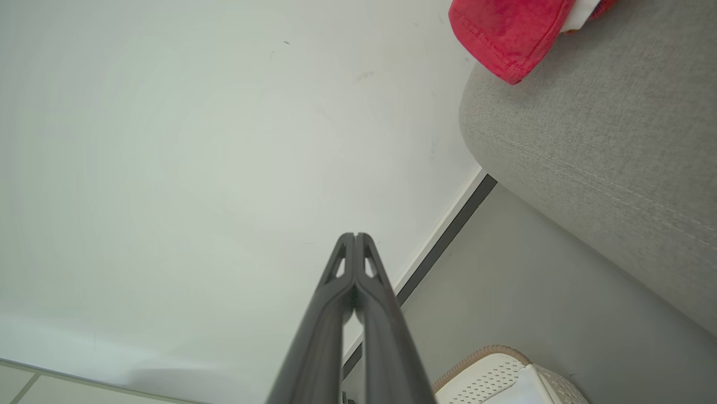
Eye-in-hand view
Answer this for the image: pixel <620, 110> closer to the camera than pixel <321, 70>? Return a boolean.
true
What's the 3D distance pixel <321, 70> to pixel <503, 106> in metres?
~0.397 meters
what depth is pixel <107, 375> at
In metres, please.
~0.939 meters
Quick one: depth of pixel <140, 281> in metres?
~0.756 meters
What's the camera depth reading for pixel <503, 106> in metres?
~0.291 meters
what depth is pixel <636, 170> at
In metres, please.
~0.166 meters
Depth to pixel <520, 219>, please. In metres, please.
~0.630 meters
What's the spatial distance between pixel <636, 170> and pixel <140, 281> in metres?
~1.004 meters
